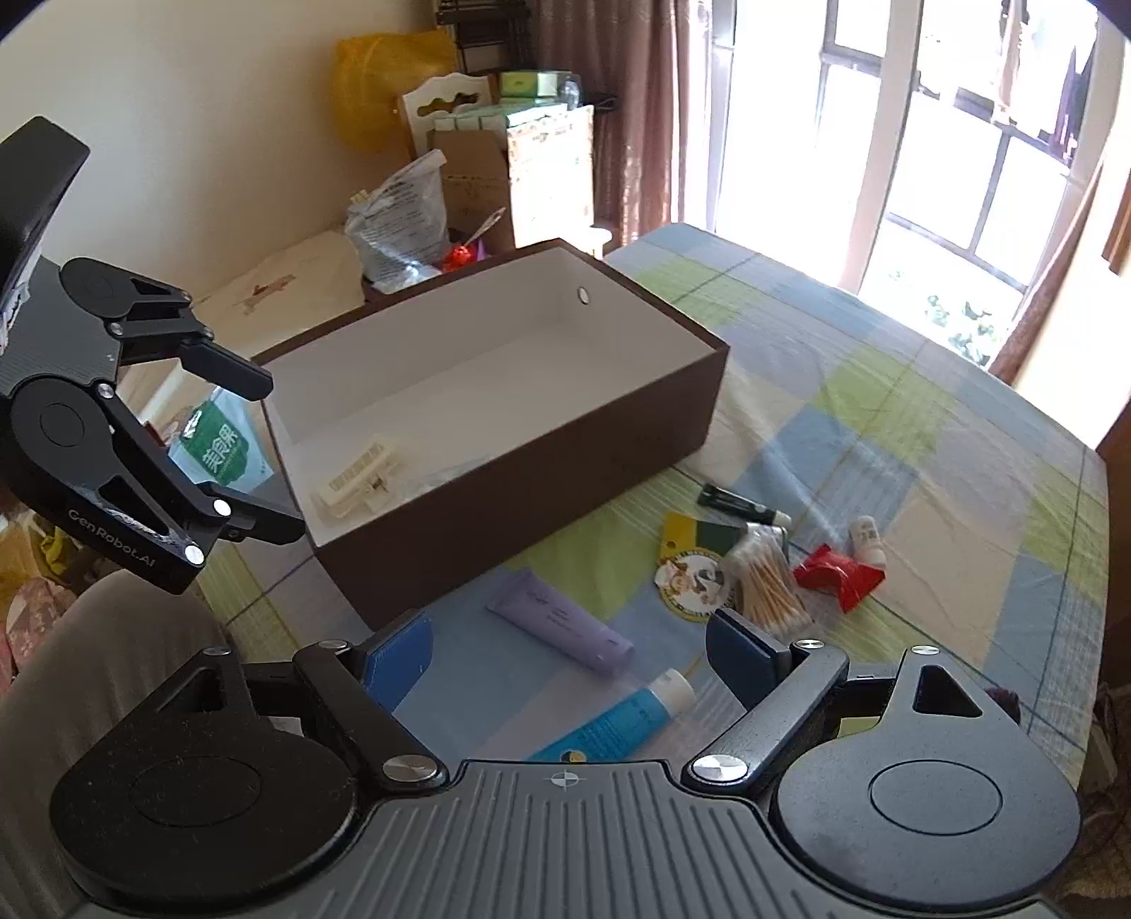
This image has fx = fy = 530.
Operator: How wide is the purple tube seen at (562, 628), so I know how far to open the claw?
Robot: 3.7 centimetres.
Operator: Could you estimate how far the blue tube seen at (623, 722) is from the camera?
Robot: 31.8 centimetres.
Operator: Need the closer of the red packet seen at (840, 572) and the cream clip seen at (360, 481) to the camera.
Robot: The red packet.
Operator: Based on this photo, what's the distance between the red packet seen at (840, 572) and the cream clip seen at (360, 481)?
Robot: 40.2 centimetres.
